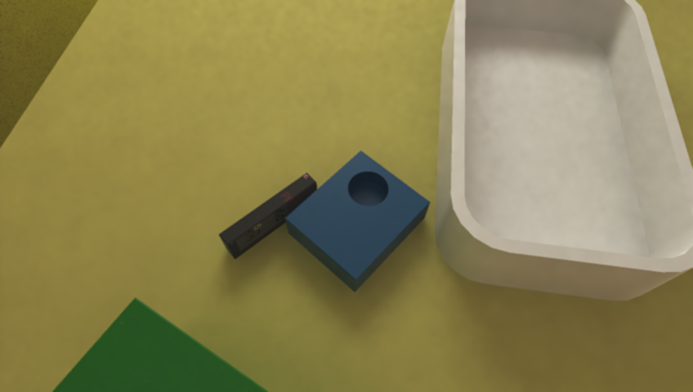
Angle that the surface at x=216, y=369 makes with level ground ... 0°
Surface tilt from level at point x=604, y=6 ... 90°
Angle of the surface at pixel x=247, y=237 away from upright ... 1°
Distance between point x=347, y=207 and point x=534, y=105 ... 0.20 m
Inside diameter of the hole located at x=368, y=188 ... 0.03 m
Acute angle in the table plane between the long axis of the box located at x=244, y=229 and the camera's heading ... 47°
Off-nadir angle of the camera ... 30°
